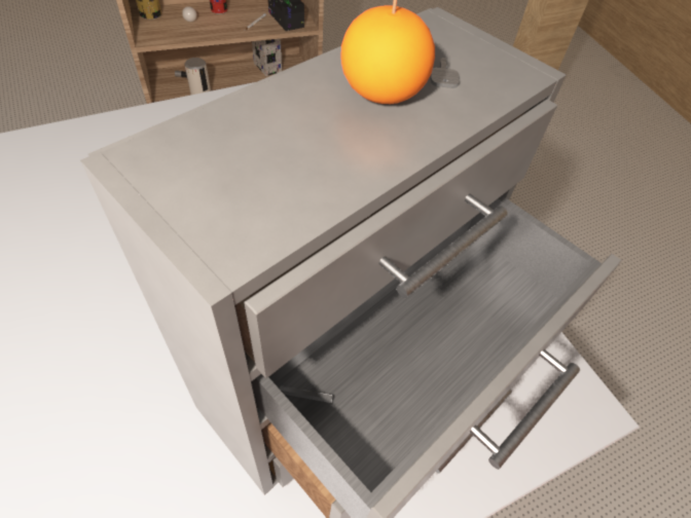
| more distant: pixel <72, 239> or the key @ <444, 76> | Pixel <72, 239>. |
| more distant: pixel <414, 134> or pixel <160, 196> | Pixel <414, 134>. |
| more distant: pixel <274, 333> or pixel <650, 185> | Pixel <650, 185>. |
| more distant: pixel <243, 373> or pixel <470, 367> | Pixel <470, 367>. |
